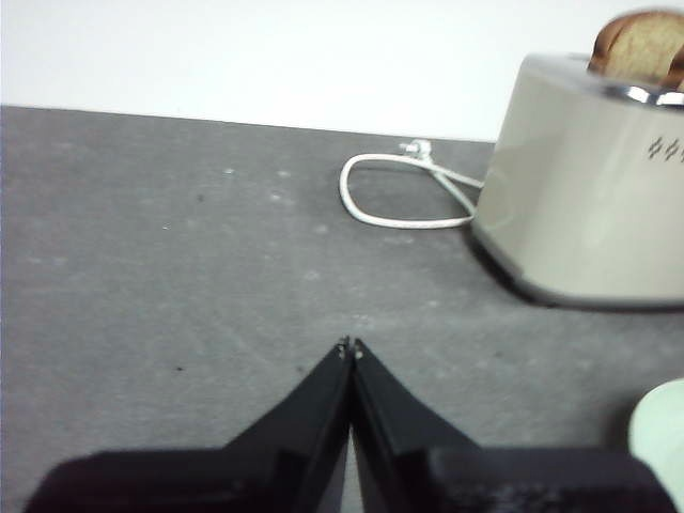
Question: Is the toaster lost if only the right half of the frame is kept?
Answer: no

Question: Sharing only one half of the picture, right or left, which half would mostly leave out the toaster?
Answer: left

